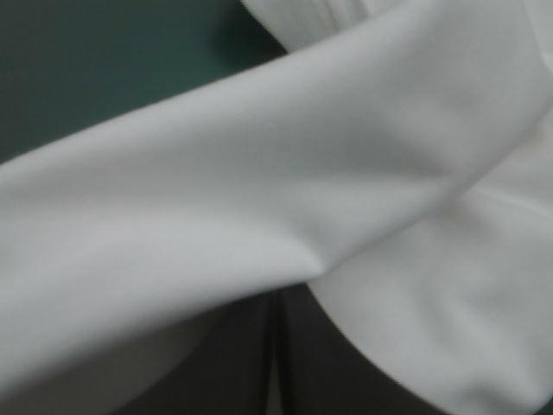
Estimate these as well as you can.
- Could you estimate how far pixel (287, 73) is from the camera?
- The camera is 4.4in from pixel (287, 73).
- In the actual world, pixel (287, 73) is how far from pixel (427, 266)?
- They're about 3.2in apart.
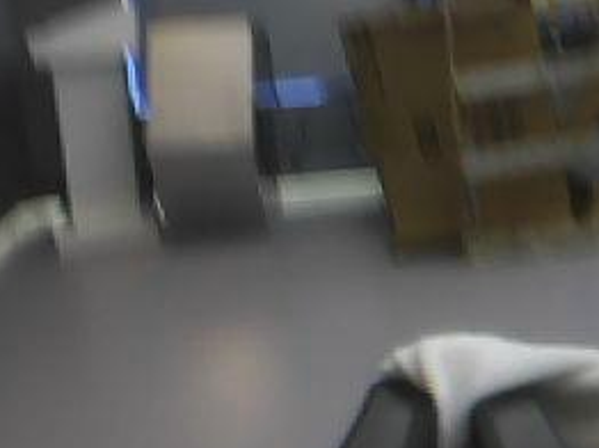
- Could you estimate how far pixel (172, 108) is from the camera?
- The camera is 169.8in from pixel (172, 108).
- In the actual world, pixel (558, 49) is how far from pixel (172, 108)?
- They're about 57.7in apart.
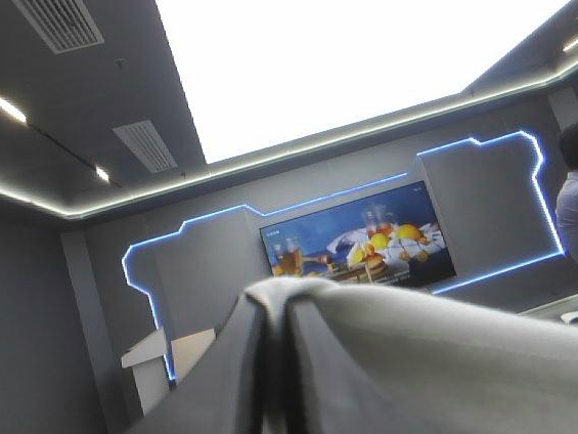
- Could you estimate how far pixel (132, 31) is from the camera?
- The camera is 96.3in from pixel (132, 31).
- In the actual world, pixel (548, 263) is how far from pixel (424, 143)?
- They're about 75.8in apart.
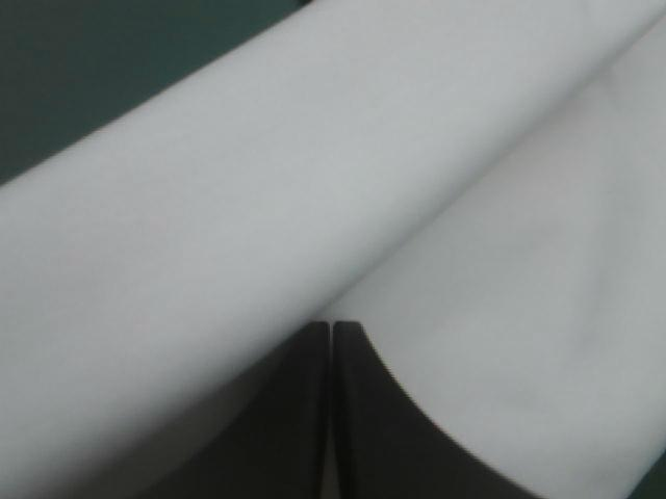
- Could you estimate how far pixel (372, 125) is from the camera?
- The camera is 4.3in from pixel (372, 125).
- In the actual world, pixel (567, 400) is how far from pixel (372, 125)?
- They're about 3.8in apart.
